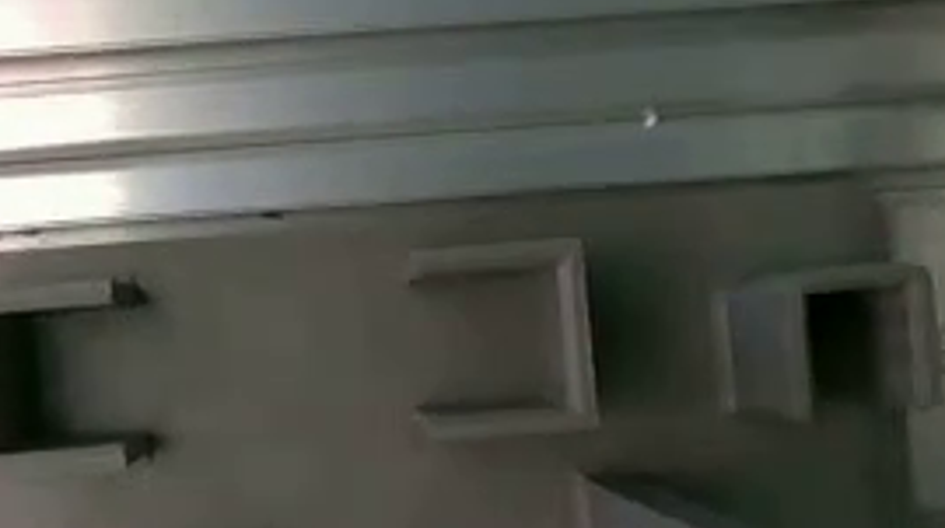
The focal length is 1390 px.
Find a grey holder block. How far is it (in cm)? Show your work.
Pixel: (845, 330)
Edges: (725, 349), (934, 334)
Size in the image = √((934 - 725)² + (349 - 334)²) = 210 px
True size ≈ 4.4 cm
Depth = focal length · true size / size in the image = 1390 · 4.4 / 210 = 29.1 cm
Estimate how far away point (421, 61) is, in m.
0.320
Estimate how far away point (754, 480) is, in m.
0.314
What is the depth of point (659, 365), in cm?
31.4
